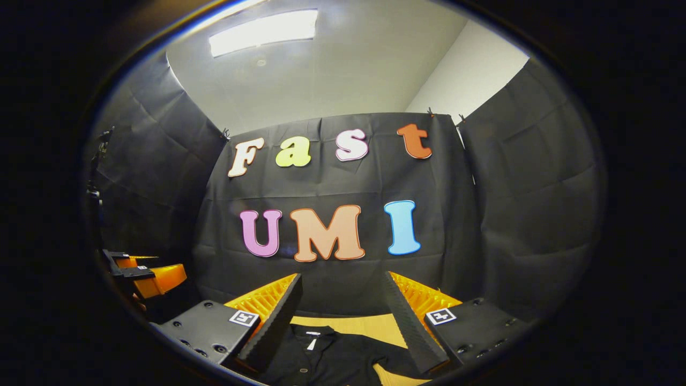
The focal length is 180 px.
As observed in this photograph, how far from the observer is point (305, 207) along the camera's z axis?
0.929 m

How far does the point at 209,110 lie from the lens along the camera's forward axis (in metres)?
1.542

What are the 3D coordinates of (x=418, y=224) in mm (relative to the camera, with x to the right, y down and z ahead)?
(405, 83, 835)

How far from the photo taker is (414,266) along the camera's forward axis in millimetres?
787

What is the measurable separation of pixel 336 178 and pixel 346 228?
0.316 m

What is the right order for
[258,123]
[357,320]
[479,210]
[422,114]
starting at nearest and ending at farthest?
[357,320] < [479,210] < [422,114] < [258,123]

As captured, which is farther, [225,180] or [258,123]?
[258,123]

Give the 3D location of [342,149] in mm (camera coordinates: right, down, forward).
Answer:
(20, -410, 999)

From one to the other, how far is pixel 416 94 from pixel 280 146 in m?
2.015

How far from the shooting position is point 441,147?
907 mm

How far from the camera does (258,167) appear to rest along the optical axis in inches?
39.66

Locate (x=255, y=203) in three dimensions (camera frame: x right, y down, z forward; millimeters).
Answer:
(-489, -39, 954)

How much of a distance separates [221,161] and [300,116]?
5.084 feet

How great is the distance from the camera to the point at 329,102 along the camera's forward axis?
6.257 ft

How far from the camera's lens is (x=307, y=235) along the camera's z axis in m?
0.885

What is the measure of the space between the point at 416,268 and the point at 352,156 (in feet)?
2.542

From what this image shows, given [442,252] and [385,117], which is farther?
[385,117]

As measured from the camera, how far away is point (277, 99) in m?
1.730

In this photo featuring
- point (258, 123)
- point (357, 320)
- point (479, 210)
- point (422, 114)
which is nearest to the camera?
point (357, 320)

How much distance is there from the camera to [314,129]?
103.9cm

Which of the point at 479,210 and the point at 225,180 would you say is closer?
the point at 479,210

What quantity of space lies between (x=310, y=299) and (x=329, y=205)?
0.586 m

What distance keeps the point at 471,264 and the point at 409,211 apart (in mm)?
519
